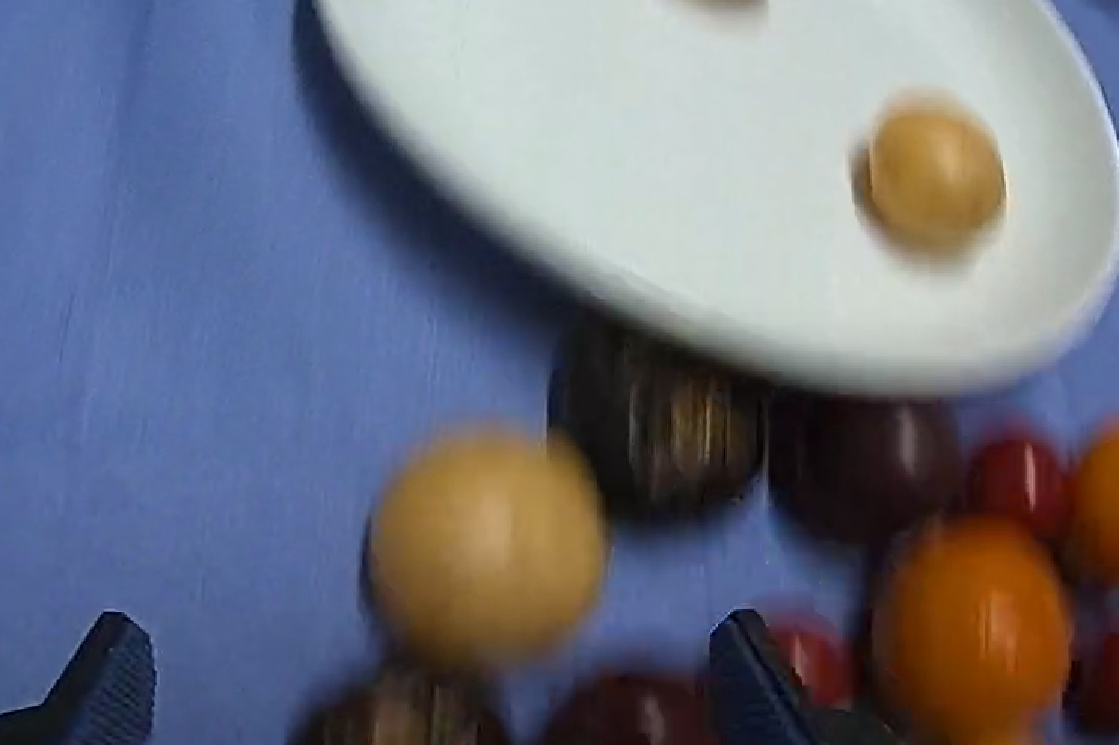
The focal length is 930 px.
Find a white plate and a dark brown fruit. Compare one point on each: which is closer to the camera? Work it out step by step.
White plate: at (658, 144), depth ≈ 23.8 cm
Dark brown fruit: at (667, 429), depth ≈ 18.2 cm
Comparison: 18.2 < 23.8
Closer: dark brown fruit
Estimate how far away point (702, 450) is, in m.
0.183
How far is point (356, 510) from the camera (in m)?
0.190
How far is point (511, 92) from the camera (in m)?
0.237
